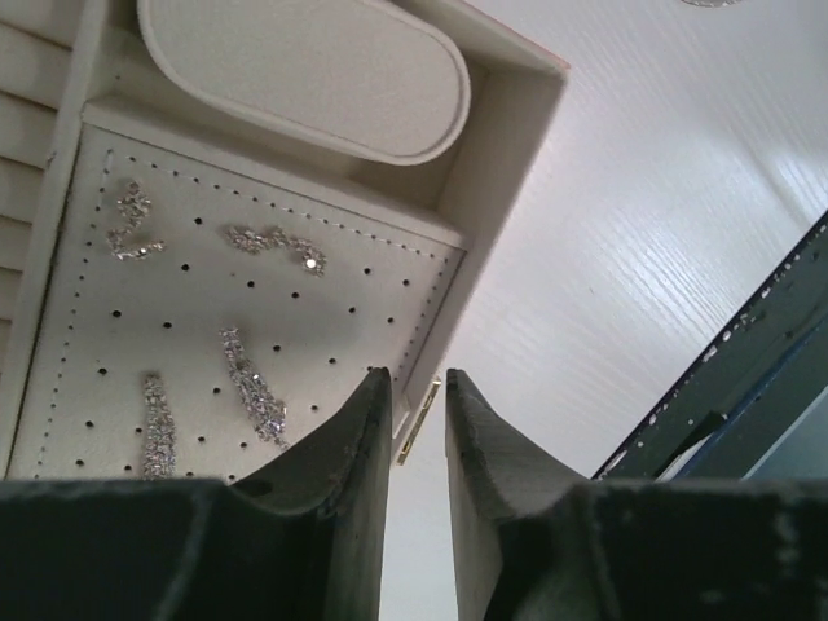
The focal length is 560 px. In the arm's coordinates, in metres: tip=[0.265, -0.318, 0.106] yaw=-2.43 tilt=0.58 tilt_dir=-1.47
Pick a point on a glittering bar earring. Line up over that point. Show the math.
Glittering bar earring: pixel (247, 239)
Where the gripper would land: (395, 347)
Offset right in the picture ≈ -0.039 m
Offset up in the picture ≈ 0.038 m
Picture right, in the arm's axes = (cos(yaw), sin(yaw)) = (cos(-2.43), sin(-2.43)) = (-0.757, -0.653)
Picture up, in the arm's axes = (-sin(yaw), cos(yaw)) = (0.653, -0.757)
Move = offset right × picture right + offset up × picture up = -0.039 × (-0.757, -0.653) + 0.038 × (0.653, -0.757) = (0.054, -0.003) m
Target = tip + move = (0.265, -0.318) + (0.054, -0.003) = (0.319, -0.321) m
Distance to move = √(0.054² + (-0.003)²) = 0.054 m
Lined up before the move (within 0.02 m)? 0.054 ≥ 0.02, so no
